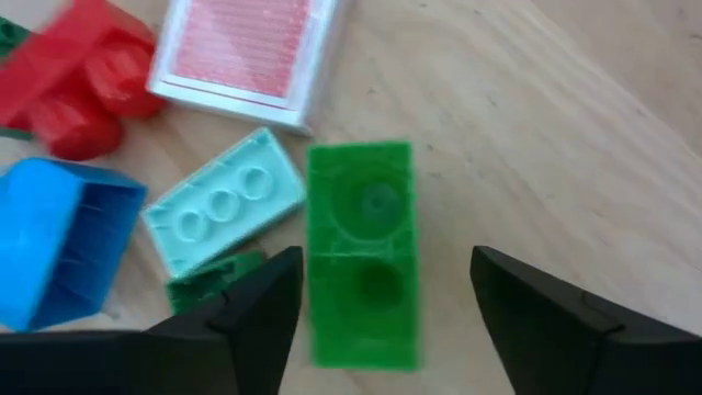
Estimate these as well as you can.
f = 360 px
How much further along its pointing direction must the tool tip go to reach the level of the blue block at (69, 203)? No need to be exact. About 1 in.
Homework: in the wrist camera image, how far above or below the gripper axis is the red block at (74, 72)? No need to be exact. Up: 2 in.
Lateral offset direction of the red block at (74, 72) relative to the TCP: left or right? Left.
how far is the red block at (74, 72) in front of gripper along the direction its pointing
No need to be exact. About 2 in.
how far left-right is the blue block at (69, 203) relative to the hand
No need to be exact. Left: 5 in.
